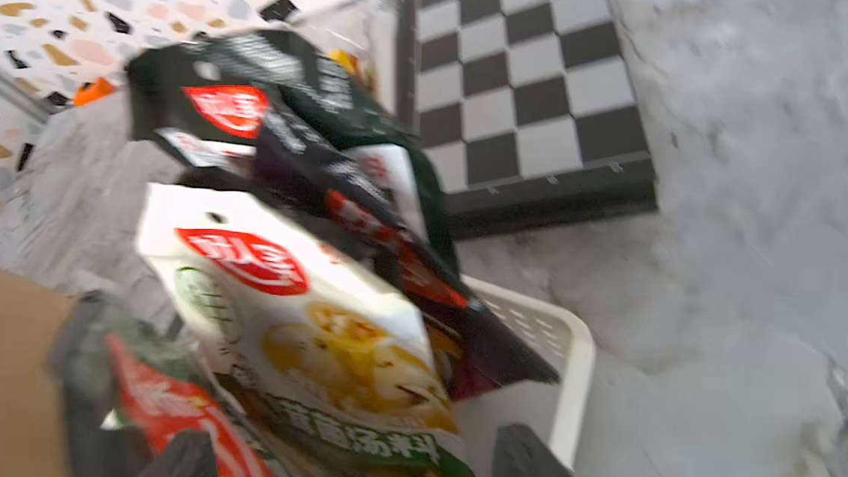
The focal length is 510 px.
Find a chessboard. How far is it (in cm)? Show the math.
Position in the image: (513, 80)
Opposite edges: (395, 92), (618, 34)
Size in pixels = sqrt((618 - 395)^2 + (92 - 34)^2) = 230 px
Real size ≈ 17.9 cm
Distance from the camera = focal length * real size / size in pixels = 510 * 17.9 / 230 = 39.7 cm
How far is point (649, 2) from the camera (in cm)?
42.2
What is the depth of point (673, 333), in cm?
30.0
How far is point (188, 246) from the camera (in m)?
0.250
